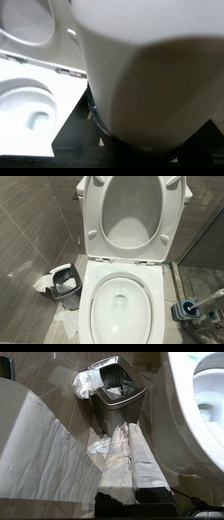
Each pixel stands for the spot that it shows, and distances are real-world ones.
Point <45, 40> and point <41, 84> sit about 16.1 centimetres from each other.
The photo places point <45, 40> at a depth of 46.0 centimetres.
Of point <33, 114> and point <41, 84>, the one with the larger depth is point <33, 114>.
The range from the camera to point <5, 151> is 53.3 centimetres.
